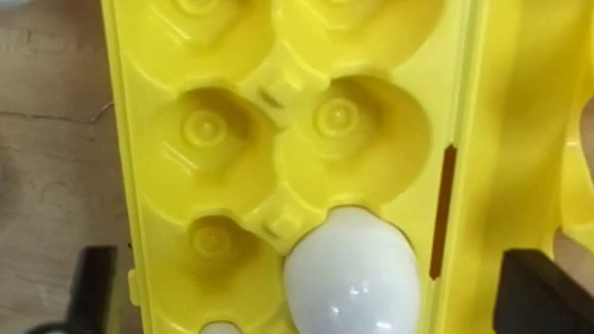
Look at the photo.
1. how much further is the point at (235, 309) than the point at (252, 0) from the cam
Reply in plain English.
Roughly 1.6 in farther from the camera.
2. Estimate the camera's range to the table at (49, 170). Reply in plain English.
Its depth is about 9.9 in.
3. how far away is the table at (49, 170) from the point at (235, 309)
Reply in plain English.
Close to 3.4 in.
4. How far is the egg tray at (336, 131) from me, looking through this camera? Reply in plain English.
About 10.0 in from the camera.
5. I'm trying to figure out if the point at (312, 41) or the point at (524, 121) is closer to the camera. Which? Reply in plain English.
It looks like the point at (312, 41) is nearer.
6. Between the egg tray at (336, 131) and the point at (255, 156), how far is it? Reply in plain English.
1.2 in
